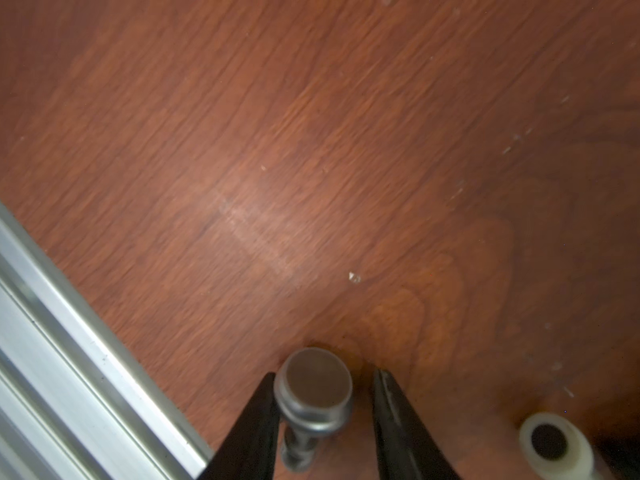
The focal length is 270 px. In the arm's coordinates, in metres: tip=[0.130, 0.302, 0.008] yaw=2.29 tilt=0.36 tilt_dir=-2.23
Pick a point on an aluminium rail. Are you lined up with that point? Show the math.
Aluminium rail: at (41, 333)
Where the gripper would land: (332, 390)
Gap right in the image ≈ -0.119 m
Gap up in the image ≈ 0.011 m
Image right, in the arm's axes = (cos(yaw), sin(yaw)) = (cos(2.29), sin(2.29)) = (-0.659, 0.752)
Image up, in the arm's axes = (-sin(yaw), cos(yaw)) = (-0.752, -0.659)
Move = gap right × image right + gap up × image up = -0.119 × (-0.659, 0.752) + 0.011 × (-0.752, -0.659) = (0.070, -0.097) m
Goal = tip + move = (0.130, 0.302) + (0.070, -0.097) = (0.200, 0.205) m
Length of the move = √(0.070² + (-0.097)²) = 0.120 m
Lined up (within 0.02 m)? 0.120 ≥ 0.02, so no
